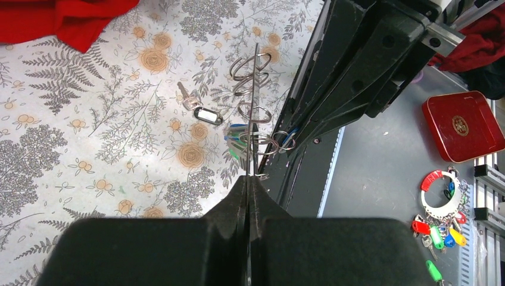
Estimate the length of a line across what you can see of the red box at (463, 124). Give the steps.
Physical size: about 17.2 cm
Endpoints: (451, 94), (477, 157)
Size in the image = sqrt((477 - 451)^2 + (157 - 94)^2) = 68 px
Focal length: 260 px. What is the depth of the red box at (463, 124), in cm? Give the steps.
Distance = focal length * physical size / size in the image = 260 * 17.2 / 68 = 65.8 cm
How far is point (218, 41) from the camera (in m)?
0.479
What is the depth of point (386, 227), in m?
0.033
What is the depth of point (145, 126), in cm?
38.8
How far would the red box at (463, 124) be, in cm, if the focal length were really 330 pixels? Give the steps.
Distance = focal length * physical size / size in the image = 330 * 17.2 / 68 = 83.5 cm
